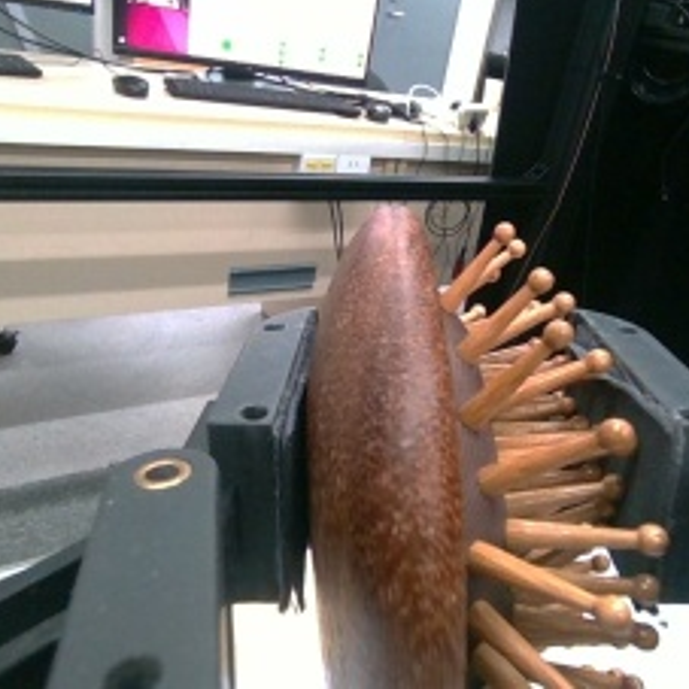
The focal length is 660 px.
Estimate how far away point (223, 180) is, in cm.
99.3
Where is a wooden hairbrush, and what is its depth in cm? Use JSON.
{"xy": [490, 578], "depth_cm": 7.9}
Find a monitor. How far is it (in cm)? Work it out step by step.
Position in the image: (262, 16)
Endpoints: (113, 22), (374, 22)
Span in the image = 374 - 113 = 261 px
True span ≈ 62.0 cm
Depth = focal length × true span / span in the image = 660 × 62.0 / 261 = 156.8 cm
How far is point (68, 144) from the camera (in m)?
1.119
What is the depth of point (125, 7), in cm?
140.6
